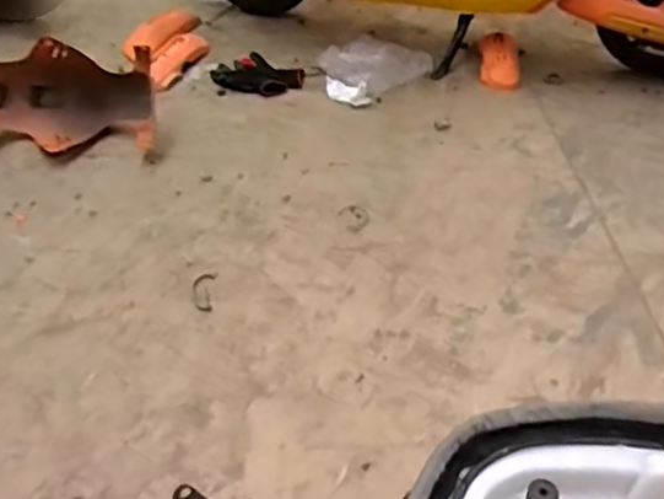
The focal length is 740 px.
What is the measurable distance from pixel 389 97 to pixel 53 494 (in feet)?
3.831

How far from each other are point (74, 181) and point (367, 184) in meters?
0.598

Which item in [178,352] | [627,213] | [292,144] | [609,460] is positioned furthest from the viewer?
[292,144]

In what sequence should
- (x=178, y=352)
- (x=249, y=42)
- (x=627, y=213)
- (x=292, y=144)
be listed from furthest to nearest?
1. (x=249, y=42)
2. (x=292, y=144)
3. (x=627, y=213)
4. (x=178, y=352)

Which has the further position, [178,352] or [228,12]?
[228,12]

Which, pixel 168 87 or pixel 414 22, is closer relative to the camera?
pixel 168 87

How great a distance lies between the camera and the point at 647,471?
0.463 metres

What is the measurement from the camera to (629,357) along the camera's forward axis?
45.58 inches

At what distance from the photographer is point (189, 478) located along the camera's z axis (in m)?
1.013

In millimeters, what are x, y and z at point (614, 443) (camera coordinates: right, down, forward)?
(188, 129, 487)

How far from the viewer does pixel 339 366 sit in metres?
1.166

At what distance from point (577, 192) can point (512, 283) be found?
1.076ft

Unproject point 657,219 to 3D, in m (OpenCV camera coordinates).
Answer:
(0.641, -0.059, 1.439)

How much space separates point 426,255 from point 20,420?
0.724 metres

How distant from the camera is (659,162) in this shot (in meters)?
1.562

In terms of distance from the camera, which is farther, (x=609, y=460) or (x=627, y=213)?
(x=627, y=213)

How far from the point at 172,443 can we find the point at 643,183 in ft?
3.498

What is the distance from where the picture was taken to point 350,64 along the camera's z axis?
6.113 feet

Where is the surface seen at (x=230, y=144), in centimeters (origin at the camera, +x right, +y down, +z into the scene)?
(-22.4, -23.1, 163.9)

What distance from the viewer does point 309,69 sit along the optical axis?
1.882m

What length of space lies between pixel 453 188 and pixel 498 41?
603 mm

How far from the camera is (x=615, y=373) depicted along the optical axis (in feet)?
3.704

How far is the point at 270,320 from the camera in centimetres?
123.8
